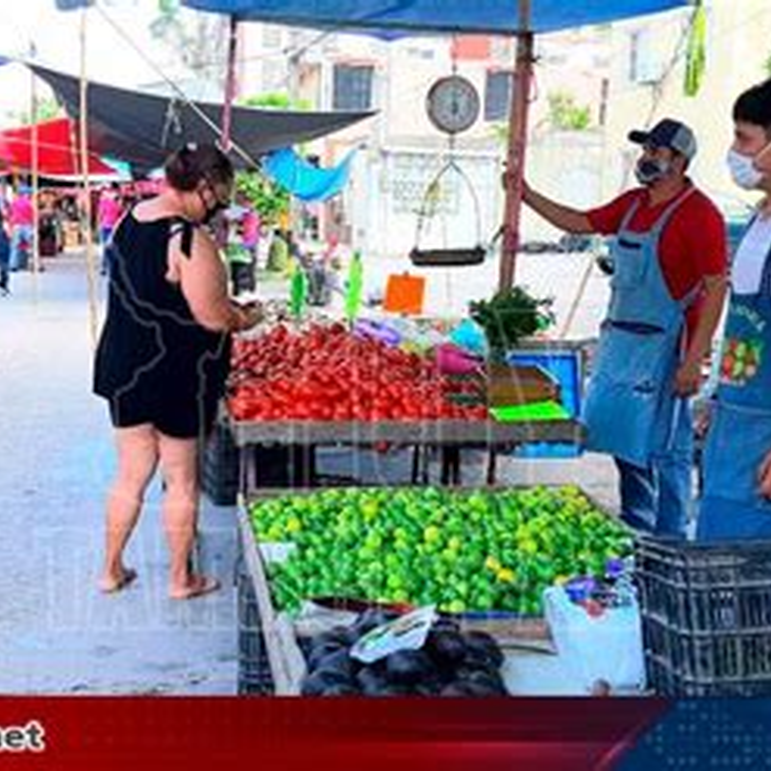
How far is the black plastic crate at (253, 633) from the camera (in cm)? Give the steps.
Endpoints: (247, 574), (249, 695)
Physical size ≈ 34.6 cm
Size in pixels = sqrt((249 - 247)^2 + (695 - 574)^2) = 121 px
Focal length ≈ 1200 px
Distance from the camera = focal length * physical size / size in pixels = 1200 * 34.6 / 121 = 343.1 cm
